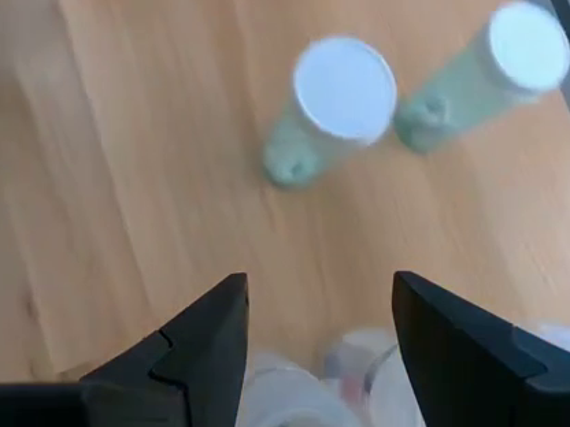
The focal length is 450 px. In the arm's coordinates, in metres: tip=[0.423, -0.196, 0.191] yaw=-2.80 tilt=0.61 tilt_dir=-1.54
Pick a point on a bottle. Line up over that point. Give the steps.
Bottle: at (510, 67)
Spot straight below the gripper: (286, 297)
Gap right in the image ≈ 0.046 m
Gap up in the image ≈ 0.058 m
Image right, in the arm's axes = (cos(yaw), sin(yaw)) = (cos(-2.80), sin(-2.80)) = (-0.942, -0.335)
Image up, in the arm's axes = (-sin(yaw), cos(yaw)) = (0.335, -0.942)
Move = gap right * image right + gap up * image up = 0.046 * (-0.942, -0.335) + 0.058 * (0.335, -0.942) = (-0.024, -0.070) m
Target = tip + move = (0.423, -0.196) + (-0.024, -0.070) = (0.399, -0.266) m
Length of the move = sqrt((-0.024)^2 + (-0.070)^2) = 0.074 m
Lined up before the move (within 0.02 m)? 0.074 >= 0.02, so no
